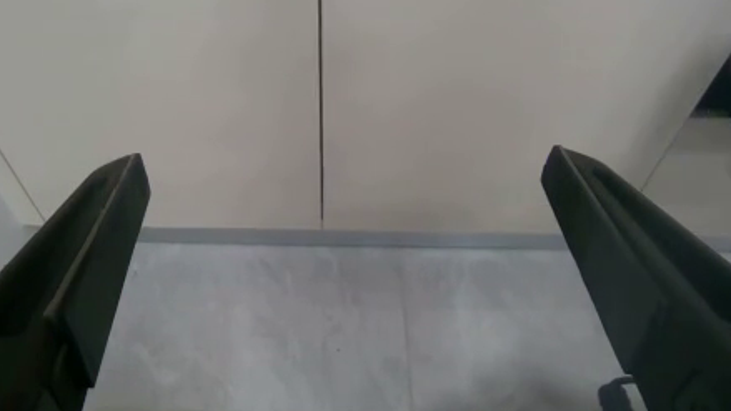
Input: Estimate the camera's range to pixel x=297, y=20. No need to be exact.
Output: 51 cm
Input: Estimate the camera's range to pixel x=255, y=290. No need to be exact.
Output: 79 cm
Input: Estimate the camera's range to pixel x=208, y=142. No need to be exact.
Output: 62 cm
